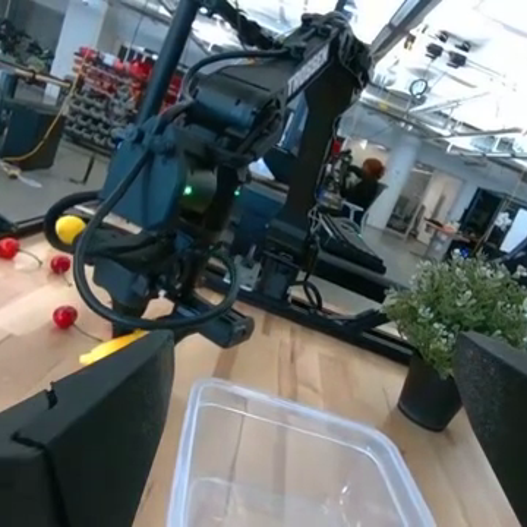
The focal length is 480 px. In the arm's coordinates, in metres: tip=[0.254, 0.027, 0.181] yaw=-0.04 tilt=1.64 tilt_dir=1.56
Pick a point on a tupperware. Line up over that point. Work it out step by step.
Tupperware: at (292, 454)
Spot straight below the gripper: below the image
Gap right in the image: about 0.083 m
Gap up in the image: about 0.243 m
Image right, in the arm's axes = (cos(yaw), sin(yaw)) = (cos(-0.04), sin(-0.04)) = (0.999, -0.040)
Image up, in the arm's axes = (-sin(yaw), cos(yaw)) = (0.040, 0.999)
Move = gap right * image right + gap up * image up = 0.083 * (0.999, -0.040) + 0.243 * (0.040, 0.999) = (0.093, 0.239) m
New position = tip + move = (0.254, 0.027) + (0.093, 0.239) = (0.347, 0.266) m
Distance to move = sqrt(0.093^2 + 0.239^2) = 0.256 m
Lined up before moving (within 0.02 m)? 0.256 >= 0.02, so no
